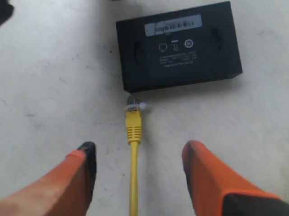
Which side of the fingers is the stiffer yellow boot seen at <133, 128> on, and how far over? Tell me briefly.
Close to 0.6 centimeters left.
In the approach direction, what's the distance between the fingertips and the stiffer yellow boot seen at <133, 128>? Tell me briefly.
Around 4.0 centimeters forward.
